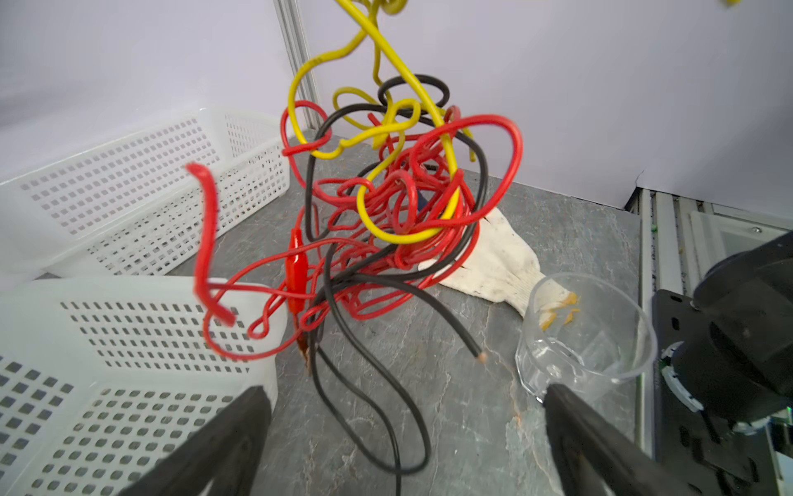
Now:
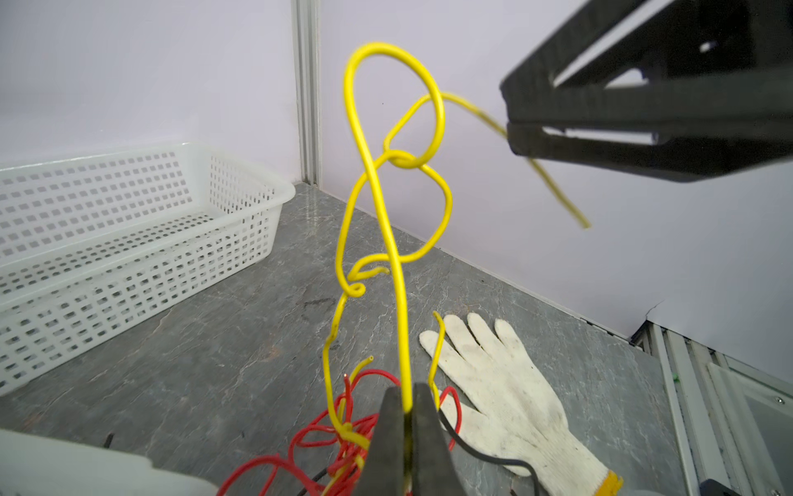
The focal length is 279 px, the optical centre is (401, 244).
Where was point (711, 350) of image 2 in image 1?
[699, 201]
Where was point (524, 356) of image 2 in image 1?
[507, 228]
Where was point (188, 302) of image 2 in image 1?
[235, 230]
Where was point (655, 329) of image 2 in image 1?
[644, 193]
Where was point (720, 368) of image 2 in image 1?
[703, 214]
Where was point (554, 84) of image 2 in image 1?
moved
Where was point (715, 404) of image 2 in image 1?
[688, 241]
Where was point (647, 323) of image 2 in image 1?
[637, 189]
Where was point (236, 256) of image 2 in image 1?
[258, 192]
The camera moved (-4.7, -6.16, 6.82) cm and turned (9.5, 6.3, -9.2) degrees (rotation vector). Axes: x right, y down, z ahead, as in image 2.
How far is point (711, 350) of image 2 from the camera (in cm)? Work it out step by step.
Match in image 1: (699, 201)
Lens distortion: small
Without the rotation = (699, 201) rotated by (-9.5, -6.3, 9.2) degrees = (640, 290)
Shift in x = 640 - 711 = -71 px
Pixels from centre = 640 - 401 = 239 px
Depth = (focal length × move right - pixels from centre × move ahead) / shift = (279 × (-4.7) - 239 × 6.82) / (-71) = (-1311.3 - 1629.98) / (-71) = -2941.28 / (-71) = 41.4 cm
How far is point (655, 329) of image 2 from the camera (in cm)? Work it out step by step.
Match in image 1: (644, 193)
Lens distortion: small
Without the rotation = (644, 193) rotated by (-9.5, -6.3, 9.2) degrees = (595, 275)
Shift in x = 595 - 655 = -60 px
Pixels from centre = 595 - 401 = 194 px
Depth = (focal length × move right - pixels from centre × move ahead) / shift = (279 × (-4.7) - 194 × 6.82) / (-60) = (-1311.3 - 1323.08) / (-60) = -2634.38 / (-60) = 43.9 cm
